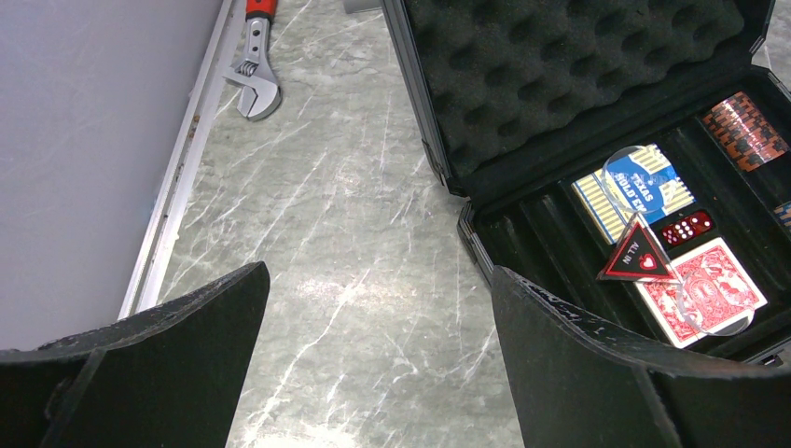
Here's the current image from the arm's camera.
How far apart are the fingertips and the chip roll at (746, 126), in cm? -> 40.3 cm from the fingertips.
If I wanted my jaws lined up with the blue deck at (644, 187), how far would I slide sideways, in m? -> Something like 0.231 m right.
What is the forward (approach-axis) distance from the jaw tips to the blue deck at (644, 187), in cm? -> About 17.8 cm, forward only.
